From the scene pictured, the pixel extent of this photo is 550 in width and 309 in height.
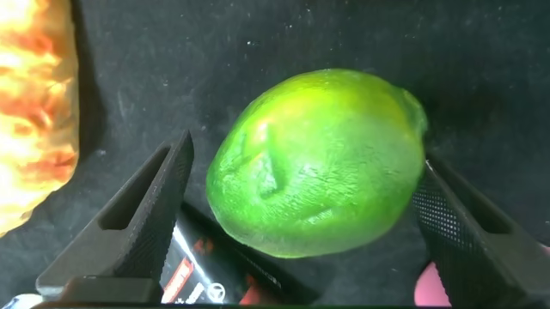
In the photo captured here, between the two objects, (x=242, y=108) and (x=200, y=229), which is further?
(x=200, y=229)

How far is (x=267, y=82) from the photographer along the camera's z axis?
12.3 cm

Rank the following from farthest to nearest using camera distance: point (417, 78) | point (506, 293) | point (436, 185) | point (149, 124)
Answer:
point (149, 124) → point (417, 78) → point (436, 185) → point (506, 293)

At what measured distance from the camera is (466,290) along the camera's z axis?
0.079m

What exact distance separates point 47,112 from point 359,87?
4.86 inches

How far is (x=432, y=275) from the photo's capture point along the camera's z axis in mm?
155

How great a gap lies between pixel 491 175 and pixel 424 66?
0.066 m

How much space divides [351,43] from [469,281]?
92 millimetres

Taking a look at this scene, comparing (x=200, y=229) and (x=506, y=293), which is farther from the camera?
(x=200, y=229)

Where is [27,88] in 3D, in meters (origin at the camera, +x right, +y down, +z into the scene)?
(-0.096, -0.027, 0.108)

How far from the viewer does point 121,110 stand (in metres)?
0.136

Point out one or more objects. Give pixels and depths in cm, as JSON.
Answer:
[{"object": "lime", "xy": [318, 163], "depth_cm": 7.5}]

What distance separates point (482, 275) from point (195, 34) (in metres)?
0.128

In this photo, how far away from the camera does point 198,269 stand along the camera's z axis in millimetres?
148

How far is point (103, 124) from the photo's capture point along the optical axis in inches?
5.51

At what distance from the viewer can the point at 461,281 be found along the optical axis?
8.1 cm

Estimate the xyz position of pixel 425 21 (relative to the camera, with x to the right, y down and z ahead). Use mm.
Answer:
(59, -52, 107)

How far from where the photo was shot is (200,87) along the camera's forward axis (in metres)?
0.127
